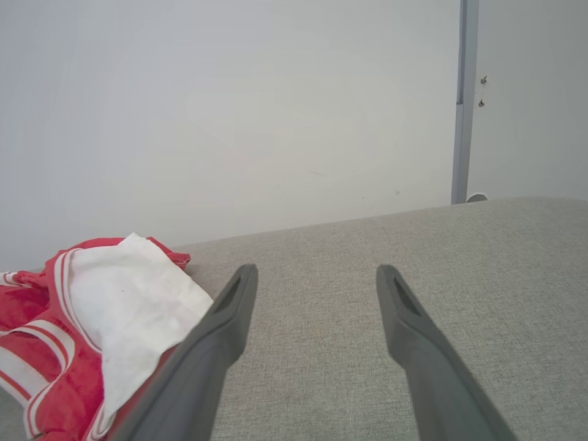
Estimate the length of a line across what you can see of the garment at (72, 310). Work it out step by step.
Real span ≈ 15.5 cm
Edges: (5, 390), (136, 236)
Span in the image = √((136 − 5)² + (390 − 236)²) = 202 px
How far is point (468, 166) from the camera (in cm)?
59.0
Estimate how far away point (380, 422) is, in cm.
17.6
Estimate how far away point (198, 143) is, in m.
0.52
